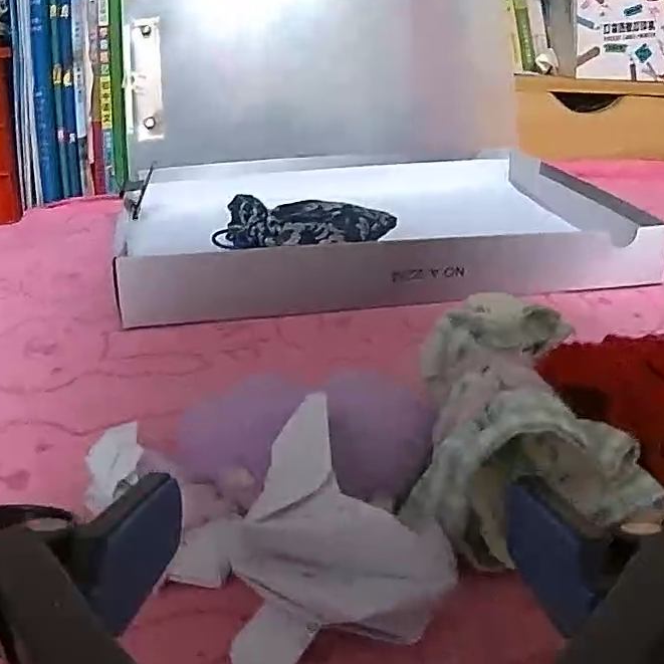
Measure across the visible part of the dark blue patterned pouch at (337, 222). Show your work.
True size ≈ 9.6 cm
Endpoints: (227, 222), (397, 222)
Apparent size = 397 − 227 = 170 px
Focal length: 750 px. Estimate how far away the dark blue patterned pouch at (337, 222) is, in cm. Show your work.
Depth = focal length × true size ÷ apparent size = 750 × 9.6 ÷ 170 = 42.4 cm
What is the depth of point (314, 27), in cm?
56.7
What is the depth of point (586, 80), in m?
0.644
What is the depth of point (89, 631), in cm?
7.2
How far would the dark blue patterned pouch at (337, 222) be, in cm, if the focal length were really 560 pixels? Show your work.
Depth = focal length × true size ÷ apparent size = 560 × 9.6 ÷ 170 = 31.6 cm
